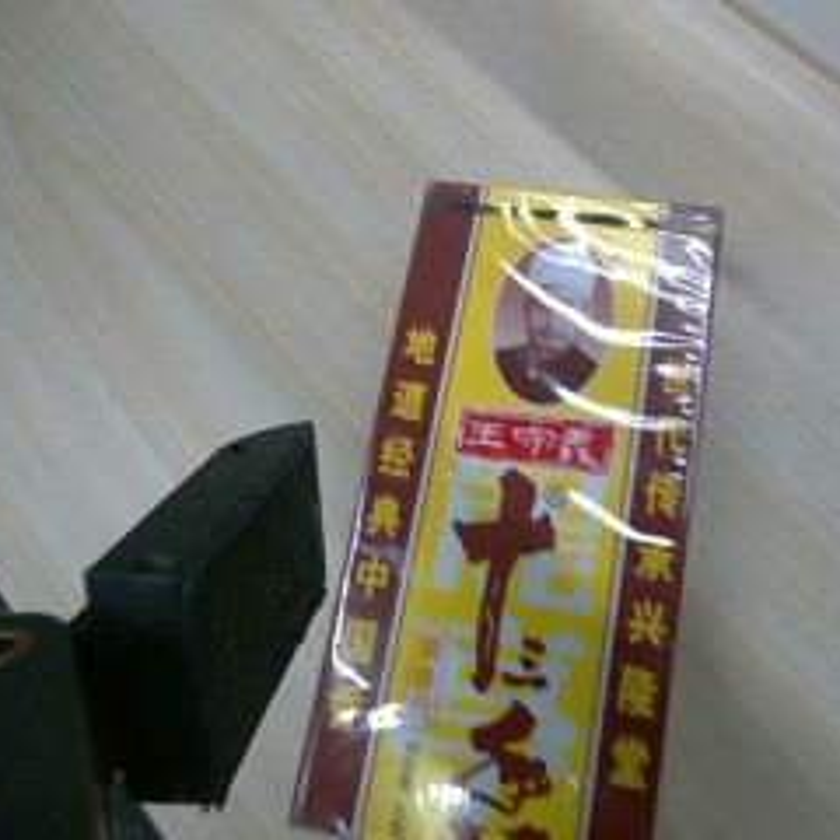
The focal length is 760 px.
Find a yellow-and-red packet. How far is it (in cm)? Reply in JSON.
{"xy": [488, 722], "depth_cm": 12.4}
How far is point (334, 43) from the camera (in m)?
0.193
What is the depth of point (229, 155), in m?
0.186
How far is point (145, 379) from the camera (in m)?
0.172
